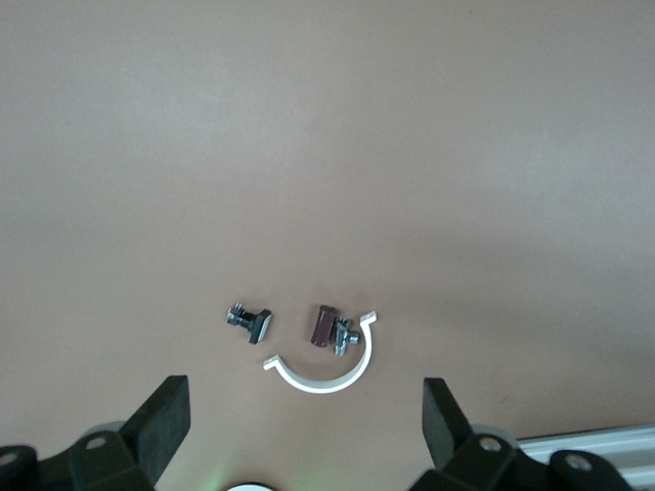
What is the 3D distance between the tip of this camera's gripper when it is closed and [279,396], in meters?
0.55

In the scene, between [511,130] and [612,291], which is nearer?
[511,130]

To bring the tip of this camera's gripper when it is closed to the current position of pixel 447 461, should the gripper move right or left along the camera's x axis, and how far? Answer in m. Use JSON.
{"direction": "right", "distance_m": 0.042}

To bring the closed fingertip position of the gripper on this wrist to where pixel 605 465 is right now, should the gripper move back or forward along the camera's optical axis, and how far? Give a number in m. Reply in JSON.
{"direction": "back", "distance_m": 0.067}

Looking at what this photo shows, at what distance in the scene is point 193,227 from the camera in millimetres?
618

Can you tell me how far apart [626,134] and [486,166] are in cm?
20.7

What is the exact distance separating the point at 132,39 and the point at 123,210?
0.25 m

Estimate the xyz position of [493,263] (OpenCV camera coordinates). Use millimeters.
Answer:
(255, 21, 620)

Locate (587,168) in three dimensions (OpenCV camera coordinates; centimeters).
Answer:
(38.5, -12.2, 58.8)

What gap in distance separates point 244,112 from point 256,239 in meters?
0.19

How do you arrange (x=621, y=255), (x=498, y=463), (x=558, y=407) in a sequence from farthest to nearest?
(x=558, y=407) > (x=621, y=255) > (x=498, y=463)

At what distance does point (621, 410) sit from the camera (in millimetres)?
664

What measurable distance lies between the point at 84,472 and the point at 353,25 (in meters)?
0.60

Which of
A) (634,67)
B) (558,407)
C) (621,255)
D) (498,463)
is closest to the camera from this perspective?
(498,463)

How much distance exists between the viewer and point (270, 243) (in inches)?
24.43

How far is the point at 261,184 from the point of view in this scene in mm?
603

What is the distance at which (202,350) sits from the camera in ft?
2.16

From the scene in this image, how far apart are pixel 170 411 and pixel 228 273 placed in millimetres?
510

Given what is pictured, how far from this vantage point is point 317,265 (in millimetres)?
626

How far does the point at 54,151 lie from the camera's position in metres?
0.60

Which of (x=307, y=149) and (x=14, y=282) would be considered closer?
(x=307, y=149)

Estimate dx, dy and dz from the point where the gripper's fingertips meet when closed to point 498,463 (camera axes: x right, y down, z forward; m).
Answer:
(0.052, -0.009, -0.067)

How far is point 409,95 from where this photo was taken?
574 millimetres

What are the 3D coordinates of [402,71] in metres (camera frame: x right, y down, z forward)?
(0.103, -0.257, 0.567)

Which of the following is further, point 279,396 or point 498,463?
point 279,396

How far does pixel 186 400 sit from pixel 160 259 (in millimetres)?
523

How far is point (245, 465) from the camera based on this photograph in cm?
69.9
